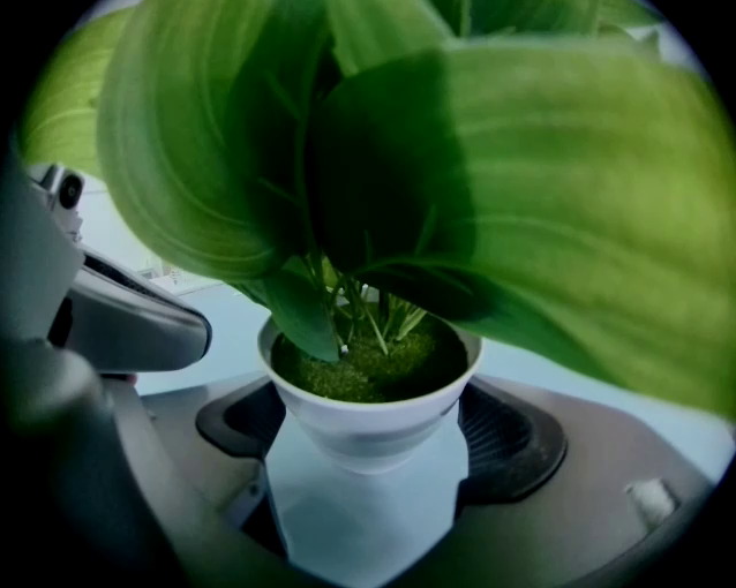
Query: Work out how far the spot at (242, 298) is from the spot at (261, 316). Use millimeters.
Result: Roughly 168 millimeters
Query: Estimate the distance that separates the spot at (473, 385) and the spot at (252, 419). Use millimeters.
Result: Roughly 112 millimeters
Query: distance the small white pot located at (369, 408) and the spot at (253, 366)
Use millimeters. Don't guess: give 'skip' if it isn't shown.
Result: Roughly 184 millimeters
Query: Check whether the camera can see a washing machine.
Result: No
